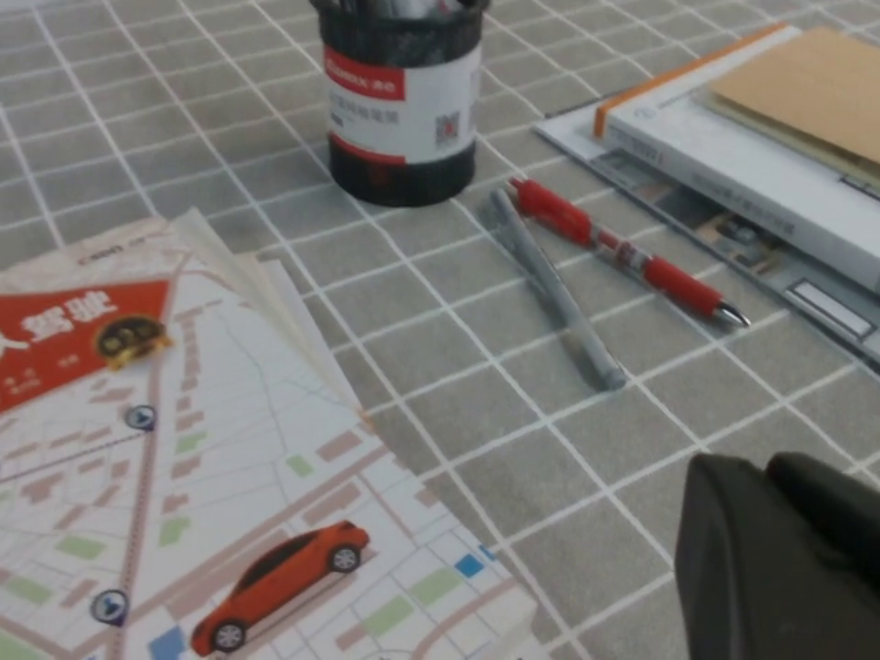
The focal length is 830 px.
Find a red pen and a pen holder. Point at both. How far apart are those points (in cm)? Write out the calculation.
Red pen: pixel (557, 213), depth ≈ 43.4 cm
Pen holder: pixel (402, 74), depth ≈ 39.6 cm
Difference in the image plane ≈ 9.9 cm
Depth difference = 43.4 - 39.6 = 3.8 cm
Total distance = √(difference in the image plane² + depth difference²) = √(9.9² + 3.8²) = 10.6 cm
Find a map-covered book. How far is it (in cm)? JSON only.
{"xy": [206, 505], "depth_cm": 26.8}
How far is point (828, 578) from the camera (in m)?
0.079
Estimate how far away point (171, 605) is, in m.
0.244
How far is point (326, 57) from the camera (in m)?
0.411
